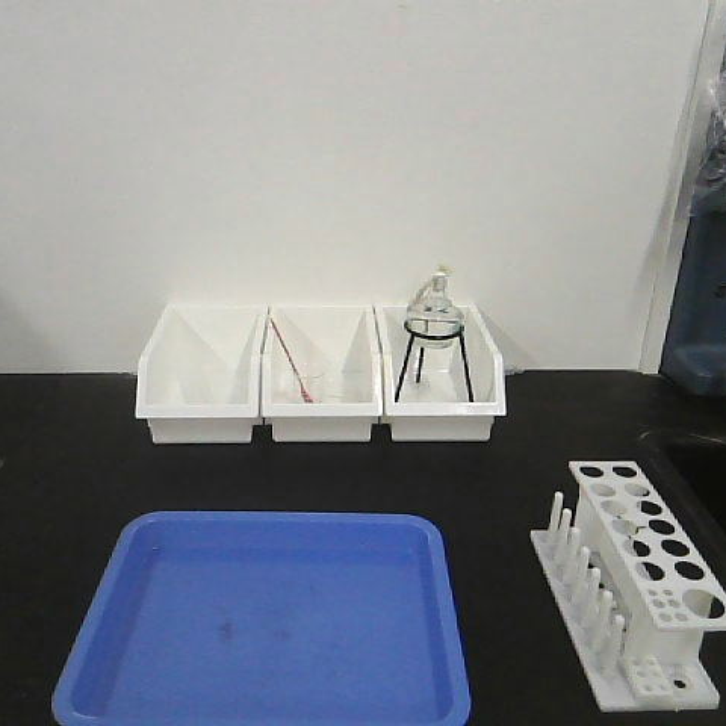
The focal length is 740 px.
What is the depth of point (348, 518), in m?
0.791
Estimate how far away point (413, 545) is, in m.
0.786
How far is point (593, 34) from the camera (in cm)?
98.6
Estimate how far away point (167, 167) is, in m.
1.042
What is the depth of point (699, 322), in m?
1.117
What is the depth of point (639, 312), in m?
1.147
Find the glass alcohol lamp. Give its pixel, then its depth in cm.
(433, 319), 104.1 cm
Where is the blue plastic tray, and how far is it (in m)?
(183, 602), 0.729 m
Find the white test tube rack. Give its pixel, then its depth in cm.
(640, 592), 61.5 cm
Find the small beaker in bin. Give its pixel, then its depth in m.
(304, 384), 1.061 m
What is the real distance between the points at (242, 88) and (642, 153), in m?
0.561
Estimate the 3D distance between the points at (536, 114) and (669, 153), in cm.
19.8
